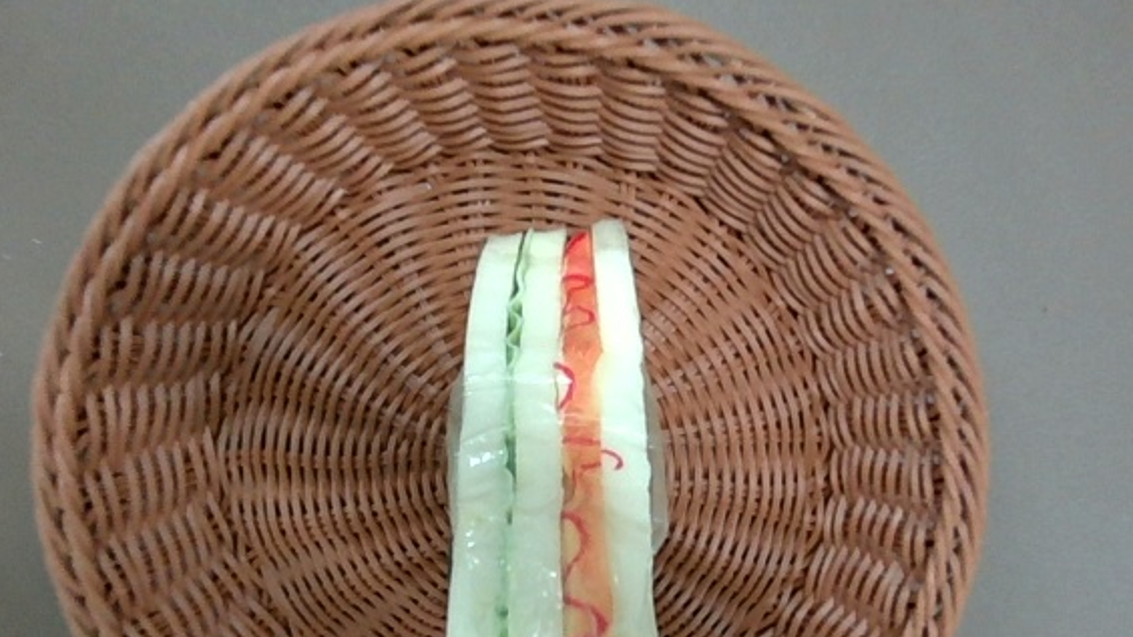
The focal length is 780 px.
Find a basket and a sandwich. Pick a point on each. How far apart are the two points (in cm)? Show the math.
Basket: at (205, 382), depth ≈ 27.0 cm
Sandwich: at (555, 465), depth ≈ 18.8 cm
Difference across the image ≈ 13.0 cm
Depth difference = 27.0 - 18.8 = 8.2 cm
Total distance = √(difference across the image² + depth difference²) = √(13.0² + 8.2²) = 15.4 cm
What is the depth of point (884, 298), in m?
0.24
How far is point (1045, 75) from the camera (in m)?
0.28
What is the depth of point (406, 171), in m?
0.27
